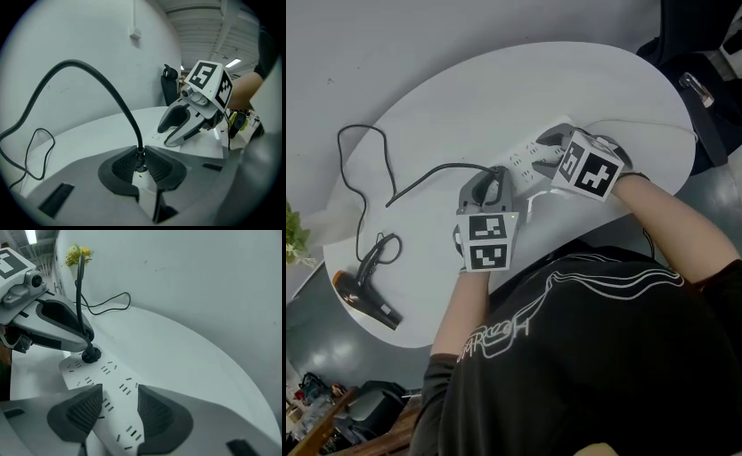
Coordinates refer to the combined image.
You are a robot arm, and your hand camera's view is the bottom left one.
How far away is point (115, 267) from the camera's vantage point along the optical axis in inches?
17.71

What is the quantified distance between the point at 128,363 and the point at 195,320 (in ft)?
0.993

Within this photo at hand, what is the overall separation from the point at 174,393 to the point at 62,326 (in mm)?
151

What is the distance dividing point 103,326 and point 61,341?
0.702 ft

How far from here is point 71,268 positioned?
0.290 m

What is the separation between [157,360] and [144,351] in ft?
0.120

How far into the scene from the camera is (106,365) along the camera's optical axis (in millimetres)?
145

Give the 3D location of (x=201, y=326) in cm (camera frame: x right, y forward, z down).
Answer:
(22.5, 32.9, -5.6)

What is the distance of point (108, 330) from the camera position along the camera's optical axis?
276mm

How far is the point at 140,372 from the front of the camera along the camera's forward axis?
16.7 cm

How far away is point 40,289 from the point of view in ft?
0.246

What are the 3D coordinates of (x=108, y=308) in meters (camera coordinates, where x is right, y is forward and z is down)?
(-0.171, 0.463, -0.190)

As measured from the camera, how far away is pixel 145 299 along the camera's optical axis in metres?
0.439

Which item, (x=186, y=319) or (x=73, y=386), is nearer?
(x=73, y=386)

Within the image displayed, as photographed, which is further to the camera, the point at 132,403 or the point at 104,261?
the point at 104,261

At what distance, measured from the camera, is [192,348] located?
0.247m

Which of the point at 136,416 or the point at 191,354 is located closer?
the point at 136,416
